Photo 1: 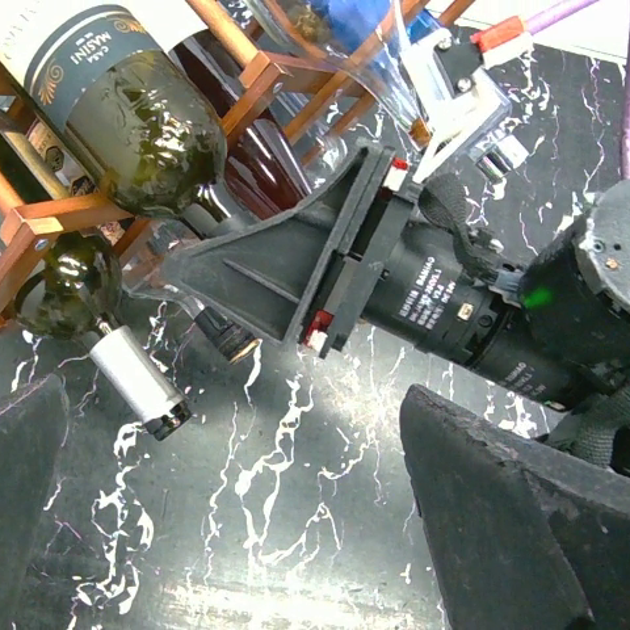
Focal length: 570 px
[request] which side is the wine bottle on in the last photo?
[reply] left
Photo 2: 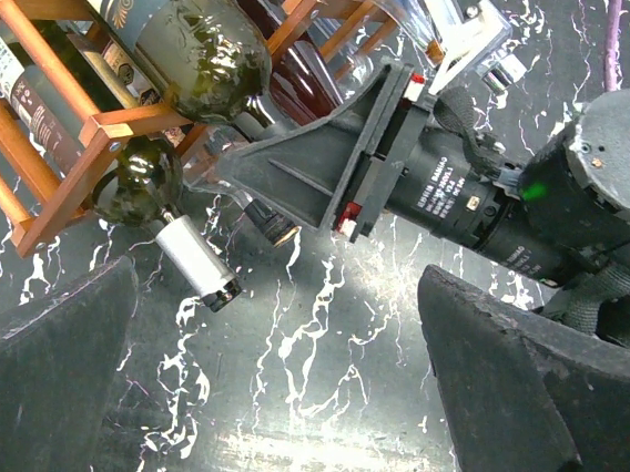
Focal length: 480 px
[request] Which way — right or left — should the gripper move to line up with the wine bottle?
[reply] left
